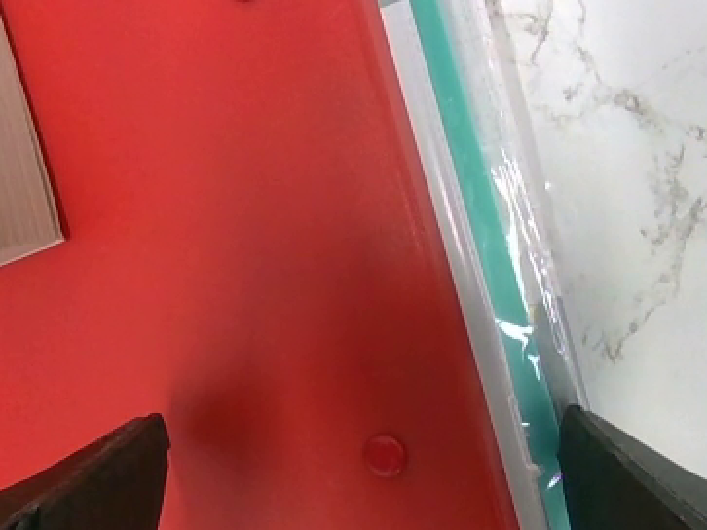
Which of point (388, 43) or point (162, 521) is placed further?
point (162, 521)

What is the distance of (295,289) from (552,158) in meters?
0.059

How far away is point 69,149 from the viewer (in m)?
0.163

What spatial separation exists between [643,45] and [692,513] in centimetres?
9.6

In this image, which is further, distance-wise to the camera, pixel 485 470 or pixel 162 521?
pixel 162 521

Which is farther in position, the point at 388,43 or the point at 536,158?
the point at 536,158

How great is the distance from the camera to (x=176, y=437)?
0.162 m

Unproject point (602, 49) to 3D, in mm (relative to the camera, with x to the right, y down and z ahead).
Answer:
(49, -42, 154)

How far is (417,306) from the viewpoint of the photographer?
0.467ft

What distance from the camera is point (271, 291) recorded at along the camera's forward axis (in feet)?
0.496

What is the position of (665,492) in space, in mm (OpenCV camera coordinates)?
(41, 30, 98)

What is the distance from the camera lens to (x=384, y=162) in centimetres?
14.3

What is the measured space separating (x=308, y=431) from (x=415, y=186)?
5.3 cm

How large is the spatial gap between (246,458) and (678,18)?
0.122m

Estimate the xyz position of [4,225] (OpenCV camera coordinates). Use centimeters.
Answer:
(-6.9, -0.8, 15.4)

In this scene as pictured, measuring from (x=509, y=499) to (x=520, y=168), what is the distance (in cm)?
6.7

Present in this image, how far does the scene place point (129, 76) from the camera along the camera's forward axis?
0.157 m

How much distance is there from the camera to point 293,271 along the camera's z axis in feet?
0.490

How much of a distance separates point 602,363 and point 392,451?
0.161 ft

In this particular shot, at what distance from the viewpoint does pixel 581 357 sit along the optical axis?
0.159m

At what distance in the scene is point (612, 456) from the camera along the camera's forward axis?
11.6 centimetres
